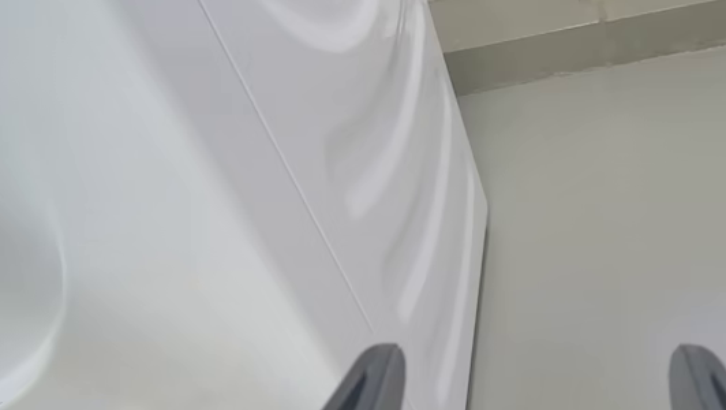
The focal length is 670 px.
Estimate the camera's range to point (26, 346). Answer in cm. ~41.4 cm
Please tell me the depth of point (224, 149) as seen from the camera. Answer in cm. ~30.1 cm
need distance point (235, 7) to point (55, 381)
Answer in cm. ~23.6 cm
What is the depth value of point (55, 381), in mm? ~413 mm
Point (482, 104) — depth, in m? ~1.007 m
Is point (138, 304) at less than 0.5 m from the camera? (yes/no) yes
